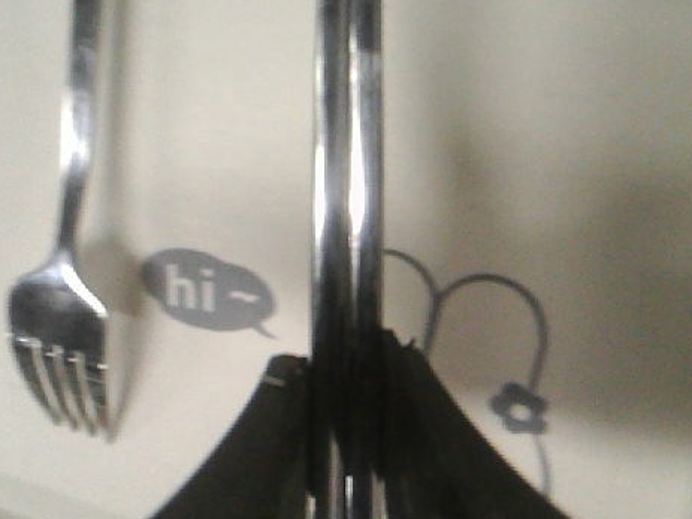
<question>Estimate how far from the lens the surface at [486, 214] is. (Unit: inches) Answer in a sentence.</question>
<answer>The estimated depth of the surface at [486, 214] from the camera is 5.8 inches.</answer>
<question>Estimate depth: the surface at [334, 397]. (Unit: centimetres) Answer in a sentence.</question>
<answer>Along the camera's viewing axis, the surface at [334, 397] is 10.9 centimetres out.</answer>
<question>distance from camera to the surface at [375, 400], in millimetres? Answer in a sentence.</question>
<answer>In camera coordinates, the surface at [375, 400] has a depth of 110 millimetres.</answer>
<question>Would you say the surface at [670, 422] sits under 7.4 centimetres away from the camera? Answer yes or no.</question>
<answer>No</answer>
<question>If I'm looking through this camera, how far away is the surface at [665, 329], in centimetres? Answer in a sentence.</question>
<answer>The surface at [665, 329] lies at roughly 14.5 centimetres from the camera.</answer>
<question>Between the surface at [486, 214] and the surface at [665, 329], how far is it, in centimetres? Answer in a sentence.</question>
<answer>The surface at [665, 329] and the surface at [486, 214] are 4.0 centimetres apart.</answer>
